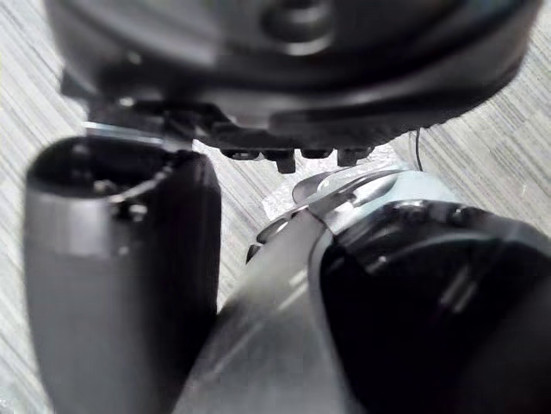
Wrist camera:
If I'm looking through this camera, how far away is the spot at pixel column 21, row 143? (in millimetres) Just the number. 692
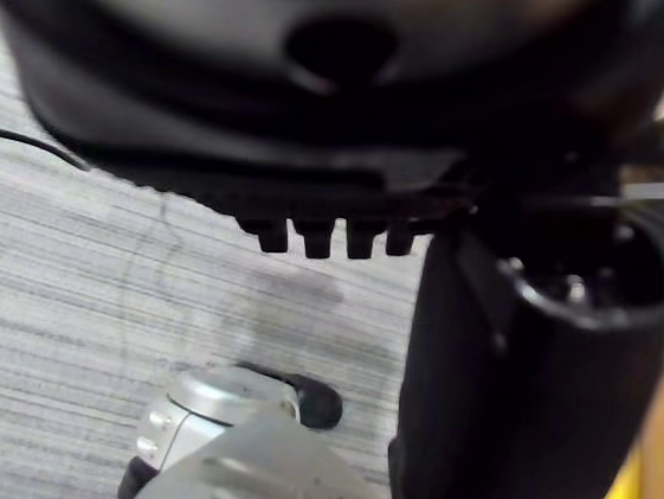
If I'm looking through this camera, how far away is the spot at pixel column 101, row 113? (in millimetres) Just the number. 51
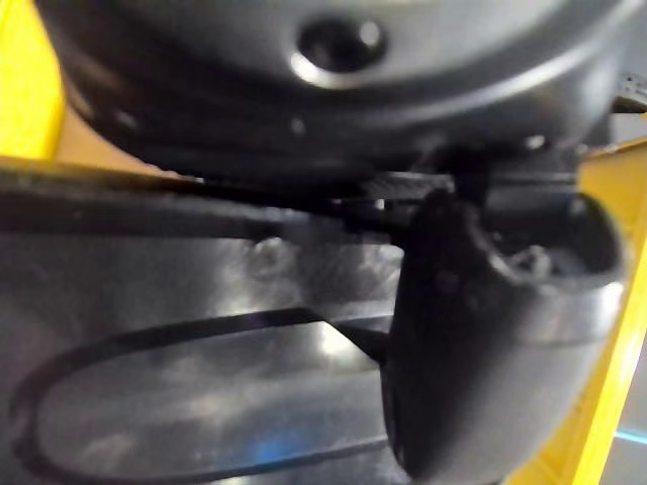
If I'm looking through this camera, how far away is the spot at pixel column 421, row 18? (in millimetres) Just the number. 39
